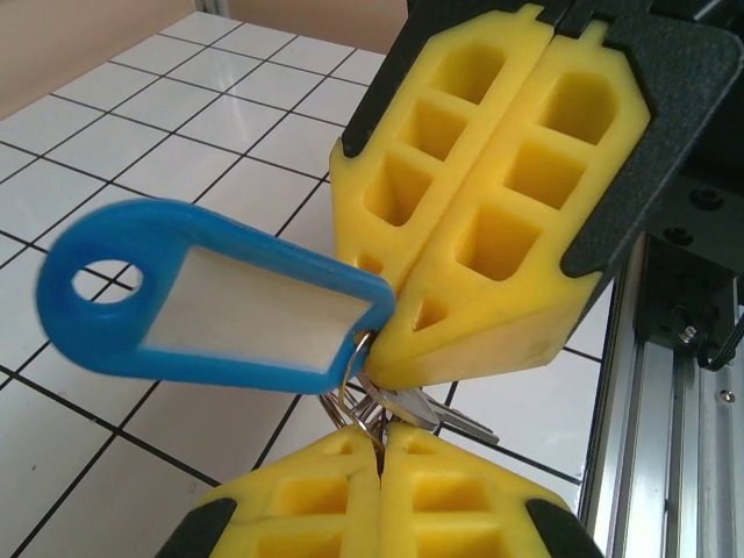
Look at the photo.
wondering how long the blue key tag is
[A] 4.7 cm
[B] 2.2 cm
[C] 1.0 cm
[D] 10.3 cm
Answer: A
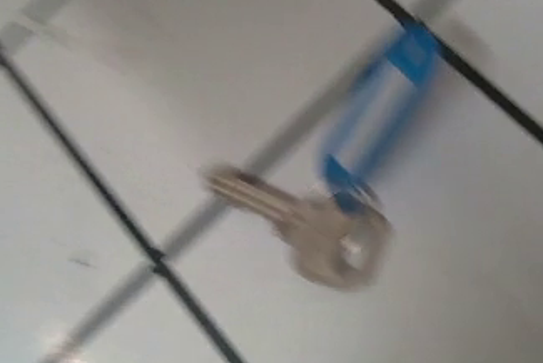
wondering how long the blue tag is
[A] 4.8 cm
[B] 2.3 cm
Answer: A
